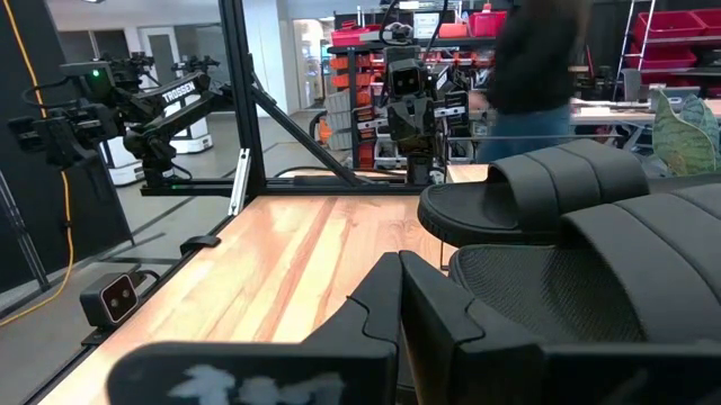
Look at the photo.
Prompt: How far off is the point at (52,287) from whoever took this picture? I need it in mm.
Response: 1833mm.

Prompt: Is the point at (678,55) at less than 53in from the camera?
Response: No.

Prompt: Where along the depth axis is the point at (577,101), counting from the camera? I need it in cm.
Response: 216.9cm.

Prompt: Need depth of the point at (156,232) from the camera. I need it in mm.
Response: 2403mm.

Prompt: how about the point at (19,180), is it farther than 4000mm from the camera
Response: No.

